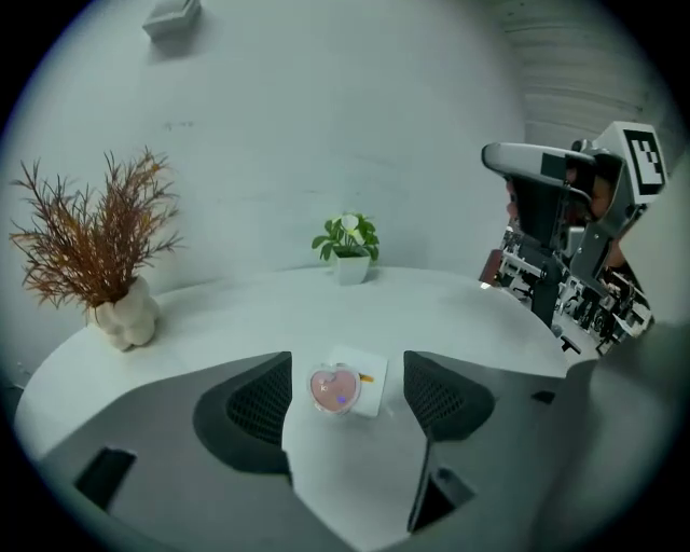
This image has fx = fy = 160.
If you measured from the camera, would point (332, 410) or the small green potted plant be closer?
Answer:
point (332, 410)
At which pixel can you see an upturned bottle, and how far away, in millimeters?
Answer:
I can't tell, because I don't see any upturned bottle.
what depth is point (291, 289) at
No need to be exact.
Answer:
roughly 315 mm
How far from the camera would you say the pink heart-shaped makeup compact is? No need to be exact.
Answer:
roughly 147 mm
